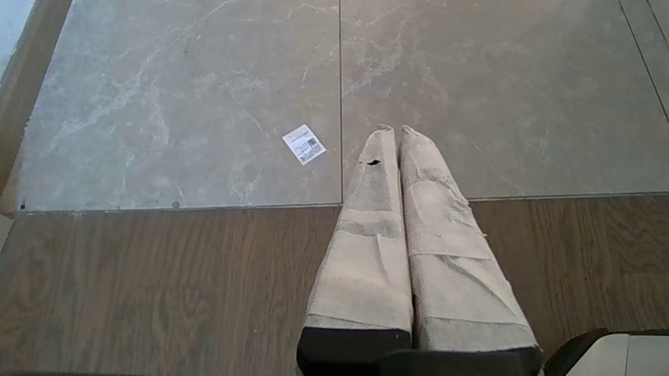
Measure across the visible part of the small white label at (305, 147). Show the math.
Physical size ≈ 6.7 cm
Edges: (293, 130), (314, 158)
Apparent size = √((314 − 293)² + (158 − 130)²) = 35 px
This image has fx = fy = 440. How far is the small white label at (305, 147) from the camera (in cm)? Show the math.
Depth = focal length × physical size ÷ apparent size = 440 × 6.7 ÷ 35 = 84.2 cm
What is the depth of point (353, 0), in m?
0.966
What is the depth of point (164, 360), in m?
0.641
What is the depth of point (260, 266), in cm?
70.0
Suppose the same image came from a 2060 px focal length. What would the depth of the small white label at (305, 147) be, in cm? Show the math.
Depth = focal length × physical size ÷ apparent size = 2060 × 6.7 ÷ 35 = 394.3 cm
